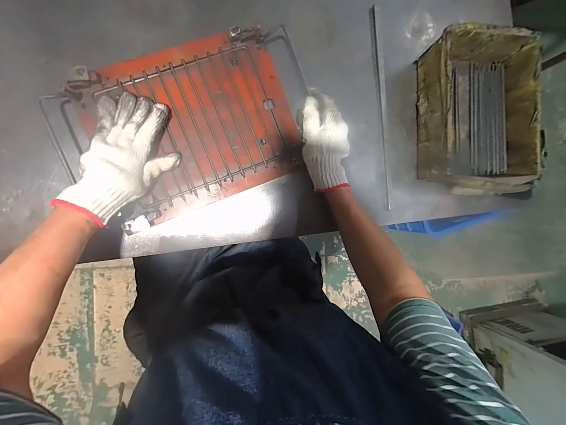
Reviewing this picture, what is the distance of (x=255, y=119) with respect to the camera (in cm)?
40.5

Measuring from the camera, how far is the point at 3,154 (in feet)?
1.18

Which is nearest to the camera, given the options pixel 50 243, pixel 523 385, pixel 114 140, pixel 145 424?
pixel 145 424

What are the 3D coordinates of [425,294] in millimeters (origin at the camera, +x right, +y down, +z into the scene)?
(191, 110, 333)

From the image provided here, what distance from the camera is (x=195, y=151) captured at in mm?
393

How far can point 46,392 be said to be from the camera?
99.7cm

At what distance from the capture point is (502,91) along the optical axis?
0.46 m

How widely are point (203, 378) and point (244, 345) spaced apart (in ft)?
0.14

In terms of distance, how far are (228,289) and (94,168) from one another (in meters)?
0.25

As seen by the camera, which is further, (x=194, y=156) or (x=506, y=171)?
(x=506, y=171)

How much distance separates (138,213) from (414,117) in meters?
0.50

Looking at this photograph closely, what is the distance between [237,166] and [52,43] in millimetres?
315

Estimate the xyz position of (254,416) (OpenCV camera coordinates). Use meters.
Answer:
(-0.022, 0.158, 0.192)

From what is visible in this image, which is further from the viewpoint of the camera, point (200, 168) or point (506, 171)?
point (506, 171)

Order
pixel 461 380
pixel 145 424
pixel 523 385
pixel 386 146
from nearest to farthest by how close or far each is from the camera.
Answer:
pixel 145 424 → pixel 461 380 → pixel 386 146 → pixel 523 385

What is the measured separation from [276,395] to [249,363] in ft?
0.12

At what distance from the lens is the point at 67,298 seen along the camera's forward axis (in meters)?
0.99

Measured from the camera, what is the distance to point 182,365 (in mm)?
234

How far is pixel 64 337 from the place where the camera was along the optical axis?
39.26 inches

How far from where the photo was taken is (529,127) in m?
0.42

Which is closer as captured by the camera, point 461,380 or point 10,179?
point 461,380

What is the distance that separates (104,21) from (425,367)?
2.030 ft

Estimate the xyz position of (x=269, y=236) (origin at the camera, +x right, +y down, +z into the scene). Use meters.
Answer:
(-0.024, 0.042, 0.432)
